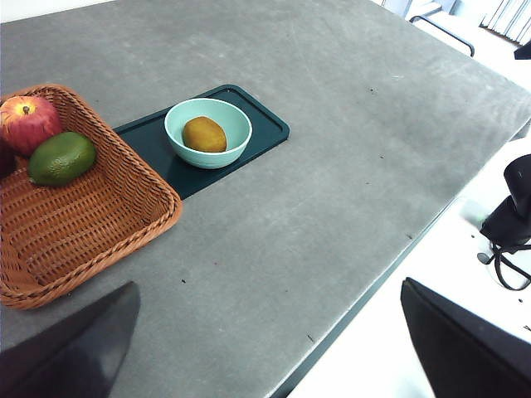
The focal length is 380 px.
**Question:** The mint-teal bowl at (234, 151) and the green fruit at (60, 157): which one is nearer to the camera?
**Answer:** green fruit

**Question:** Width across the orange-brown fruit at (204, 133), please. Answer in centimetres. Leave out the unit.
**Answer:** 6.0

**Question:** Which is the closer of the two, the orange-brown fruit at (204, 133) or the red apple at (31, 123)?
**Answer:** red apple

